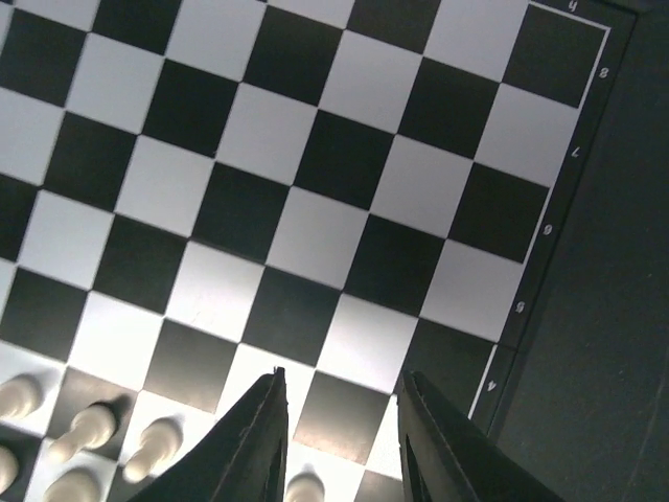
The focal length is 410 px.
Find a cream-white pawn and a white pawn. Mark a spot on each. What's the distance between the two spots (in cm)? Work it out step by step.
Cream-white pawn: pixel (19, 392), depth ≈ 15.7 cm
White pawn: pixel (161, 438), depth ≈ 15.8 cm
Gap across the image ≈ 5.8 cm
Depth gap = 15.8 - 15.7 = 0.1 cm
Distance = √(gap across the image² + depth gap²) = √(5.8² + 0.1²) = 5.8 cm
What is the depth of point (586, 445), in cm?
17.5
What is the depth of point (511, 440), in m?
0.175
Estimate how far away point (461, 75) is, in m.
0.155
